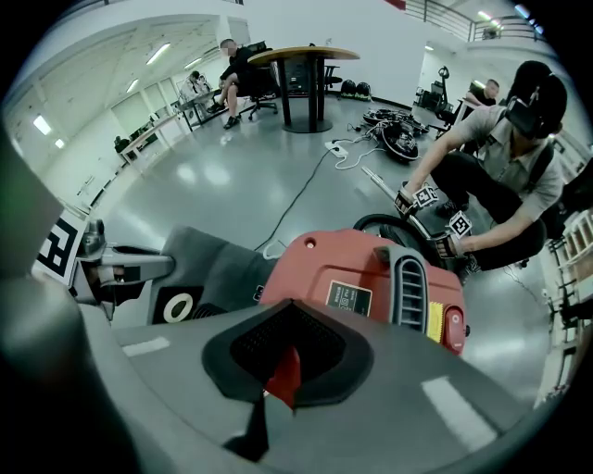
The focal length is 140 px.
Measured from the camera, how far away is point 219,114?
230.2 centimetres

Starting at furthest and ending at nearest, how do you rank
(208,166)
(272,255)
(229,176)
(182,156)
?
(182,156)
(208,166)
(229,176)
(272,255)

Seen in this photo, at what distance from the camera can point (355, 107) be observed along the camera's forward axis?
5.578ft

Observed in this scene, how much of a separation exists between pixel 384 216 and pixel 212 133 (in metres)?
2.273

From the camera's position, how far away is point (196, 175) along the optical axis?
3.317 feet

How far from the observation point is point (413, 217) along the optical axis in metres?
0.512

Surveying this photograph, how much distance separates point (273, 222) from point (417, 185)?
0.669m

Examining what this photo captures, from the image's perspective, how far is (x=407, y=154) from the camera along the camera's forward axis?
2.705 feet

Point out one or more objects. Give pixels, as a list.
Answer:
- red casing [372, 279]
- round table [296, 56]

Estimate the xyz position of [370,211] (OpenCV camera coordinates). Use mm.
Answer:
(384, -109, 664)

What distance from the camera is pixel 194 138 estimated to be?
1.647 meters

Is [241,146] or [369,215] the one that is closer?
[369,215]

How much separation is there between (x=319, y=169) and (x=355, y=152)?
1.279 feet

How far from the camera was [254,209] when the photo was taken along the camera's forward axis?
0.736m

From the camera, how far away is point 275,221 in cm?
68.3

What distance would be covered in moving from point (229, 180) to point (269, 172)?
0.292 m

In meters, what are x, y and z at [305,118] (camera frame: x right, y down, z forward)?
(0.121, -1.360, 1.401)

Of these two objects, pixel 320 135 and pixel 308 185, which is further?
pixel 320 135
